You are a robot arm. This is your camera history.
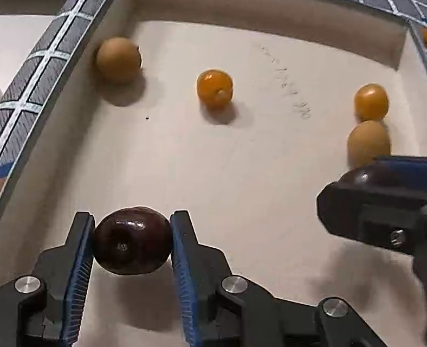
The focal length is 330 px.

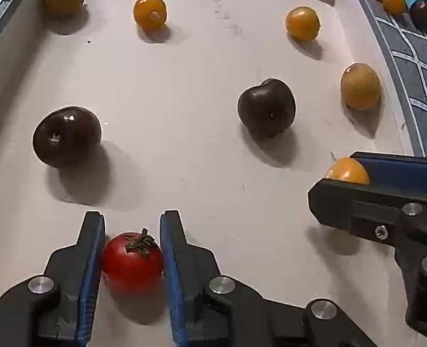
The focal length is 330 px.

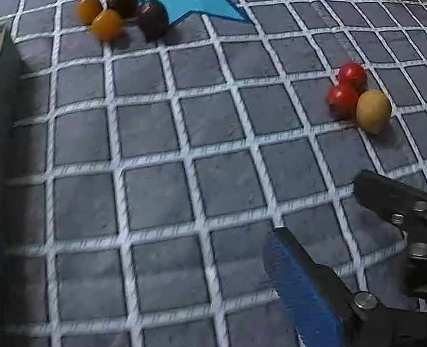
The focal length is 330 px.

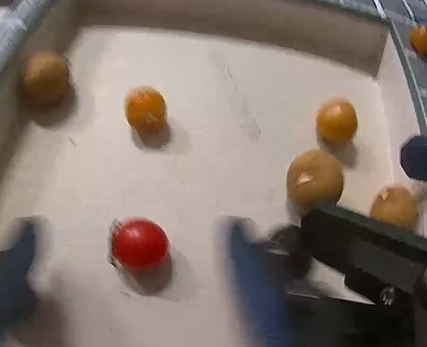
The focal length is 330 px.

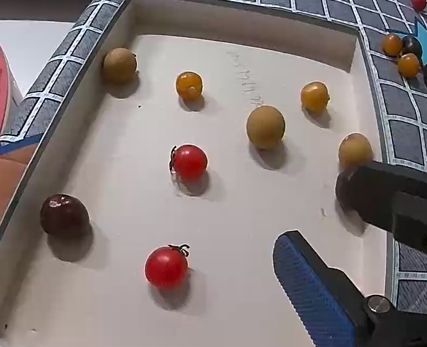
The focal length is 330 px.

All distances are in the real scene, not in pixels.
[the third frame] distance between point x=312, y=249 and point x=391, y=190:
5.1cm.
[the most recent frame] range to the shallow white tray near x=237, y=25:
26.7cm.
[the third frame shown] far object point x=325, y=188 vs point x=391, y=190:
Point x=325, y=188.
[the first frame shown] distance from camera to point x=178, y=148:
16.4cm.
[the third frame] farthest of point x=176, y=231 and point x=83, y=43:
Point x=83, y=43.
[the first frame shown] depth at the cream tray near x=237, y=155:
16.5cm.
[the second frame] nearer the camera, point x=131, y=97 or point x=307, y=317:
Point x=307, y=317.
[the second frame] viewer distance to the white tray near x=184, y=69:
16.9cm.
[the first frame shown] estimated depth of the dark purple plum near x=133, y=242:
10.6cm.
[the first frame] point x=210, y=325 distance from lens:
7.5cm.
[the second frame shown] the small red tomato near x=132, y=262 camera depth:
10.3cm.
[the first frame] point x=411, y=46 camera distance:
19.6cm.
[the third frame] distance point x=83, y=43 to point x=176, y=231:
15.6cm.
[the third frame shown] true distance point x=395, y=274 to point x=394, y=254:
1.2cm.
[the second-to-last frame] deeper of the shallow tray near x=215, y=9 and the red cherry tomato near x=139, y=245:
The shallow tray.
